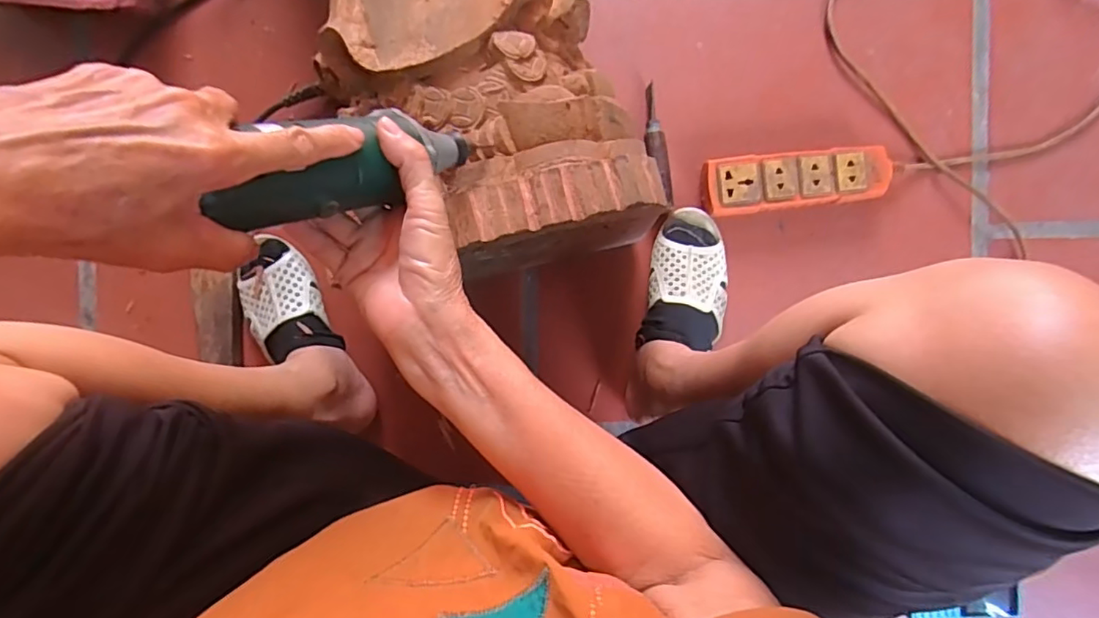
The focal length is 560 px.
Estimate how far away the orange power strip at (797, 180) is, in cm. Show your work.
Edge pixels: (703, 189), (893, 168)
Actual size ≈ 21.3 cm
Size in pixels = √((893 - 703)² + (189 - 168)²) = 191 px
Distance from the camera = focal length × actual size / size in pixels = 560 × 21.3 / 191 = 62.5 cm
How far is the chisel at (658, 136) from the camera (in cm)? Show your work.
Edge pixels: (646, 85), (670, 206)
Actual size ≈ 14.1 cm
Size in pixels = √((670 - 646)² + (206 - 85)²) = 123 px
Distance from the camera = focal length × actual size / size in pixels = 560 × 14.1 / 123 = 64.2 cm
